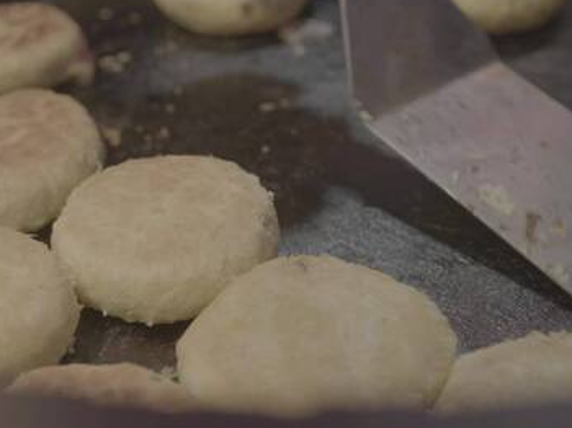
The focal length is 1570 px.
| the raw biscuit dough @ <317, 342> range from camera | 42.0 cm |
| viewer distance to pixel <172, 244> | 46.4 cm |
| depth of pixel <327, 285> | 44.2 cm |
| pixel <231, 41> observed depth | 59.3 cm |
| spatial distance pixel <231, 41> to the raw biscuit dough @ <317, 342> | 20.2 cm |
